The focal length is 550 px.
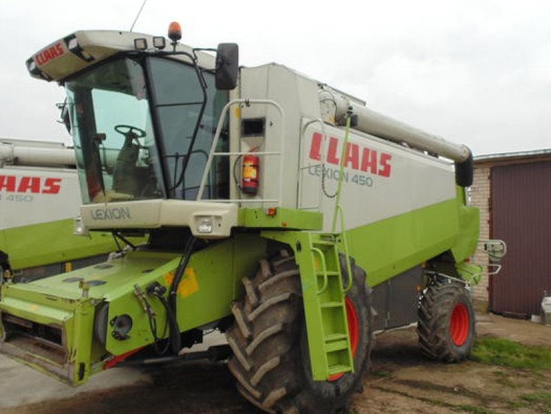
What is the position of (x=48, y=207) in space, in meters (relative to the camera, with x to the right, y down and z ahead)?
(-3.81, 0.01, 9.16)

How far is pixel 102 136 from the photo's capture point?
4.62 metres

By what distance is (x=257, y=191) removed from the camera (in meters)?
4.49

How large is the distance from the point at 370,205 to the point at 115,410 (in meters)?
3.08

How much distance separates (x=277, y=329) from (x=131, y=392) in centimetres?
207

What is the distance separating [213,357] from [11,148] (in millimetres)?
6452

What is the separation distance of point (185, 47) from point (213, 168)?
97cm

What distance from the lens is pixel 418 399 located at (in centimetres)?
496

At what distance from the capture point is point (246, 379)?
3.92 meters

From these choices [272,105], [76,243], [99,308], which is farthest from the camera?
[76,243]

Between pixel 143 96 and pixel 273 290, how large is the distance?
1799 mm

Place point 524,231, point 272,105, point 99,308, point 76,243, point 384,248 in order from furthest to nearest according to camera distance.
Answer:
point 524,231, point 76,243, point 384,248, point 272,105, point 99,308

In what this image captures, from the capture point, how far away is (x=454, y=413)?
457 cm

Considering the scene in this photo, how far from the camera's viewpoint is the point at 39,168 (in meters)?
9.26

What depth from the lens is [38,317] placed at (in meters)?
3.94

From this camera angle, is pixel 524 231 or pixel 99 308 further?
pixel 524 231

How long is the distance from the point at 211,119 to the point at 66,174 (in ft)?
19.5

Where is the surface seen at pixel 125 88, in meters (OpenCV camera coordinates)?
(-1.20, -0.94, 4.36)

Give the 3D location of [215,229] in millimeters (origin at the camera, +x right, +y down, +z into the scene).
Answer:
(-429, 161, 3926)

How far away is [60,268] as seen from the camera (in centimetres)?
920

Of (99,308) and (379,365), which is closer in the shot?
(99,308)

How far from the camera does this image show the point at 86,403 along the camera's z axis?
4.78 meters

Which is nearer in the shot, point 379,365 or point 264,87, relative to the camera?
point 264,87
